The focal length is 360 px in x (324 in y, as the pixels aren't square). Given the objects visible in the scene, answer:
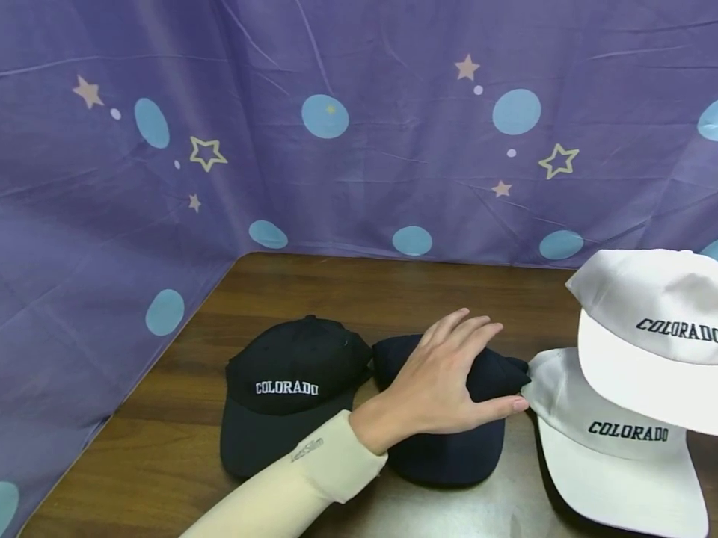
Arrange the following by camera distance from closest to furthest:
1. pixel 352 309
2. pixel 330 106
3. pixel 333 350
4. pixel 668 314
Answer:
pixel 668 314 → pixel 333 350 → pixel 330 106 → pixel 352 309

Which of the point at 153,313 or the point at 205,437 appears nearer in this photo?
the point at 205,437

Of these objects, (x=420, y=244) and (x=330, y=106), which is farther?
(x=420, y=244)

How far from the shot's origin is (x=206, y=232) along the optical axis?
2.326 ft

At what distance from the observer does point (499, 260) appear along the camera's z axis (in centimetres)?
74.6

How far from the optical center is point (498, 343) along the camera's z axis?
571 mm

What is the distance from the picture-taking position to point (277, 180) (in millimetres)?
693

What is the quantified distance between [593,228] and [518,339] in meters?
0.307

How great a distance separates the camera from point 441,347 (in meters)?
0.375

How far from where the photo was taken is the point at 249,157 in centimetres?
67.0

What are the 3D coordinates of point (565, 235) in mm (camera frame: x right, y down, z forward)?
(417, -76, 671)

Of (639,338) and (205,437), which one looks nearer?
(639,338)

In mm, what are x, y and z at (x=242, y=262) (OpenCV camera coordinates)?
(-252, -15, 829)

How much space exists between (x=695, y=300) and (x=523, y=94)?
0.391 metres

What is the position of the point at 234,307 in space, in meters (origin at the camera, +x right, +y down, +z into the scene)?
(-0.223, 0.078, 0.690)

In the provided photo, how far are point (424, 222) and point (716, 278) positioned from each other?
46.9 centimetres

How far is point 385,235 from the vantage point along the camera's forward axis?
0.750 m

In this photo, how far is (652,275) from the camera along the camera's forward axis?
13.33 inches

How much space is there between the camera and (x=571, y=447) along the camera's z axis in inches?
15.65

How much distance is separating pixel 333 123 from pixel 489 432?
21.34 inches

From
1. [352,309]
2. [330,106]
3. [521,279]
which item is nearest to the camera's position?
[330,106]

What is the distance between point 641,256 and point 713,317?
0.101m

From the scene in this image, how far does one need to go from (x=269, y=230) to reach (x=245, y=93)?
0.299 metres
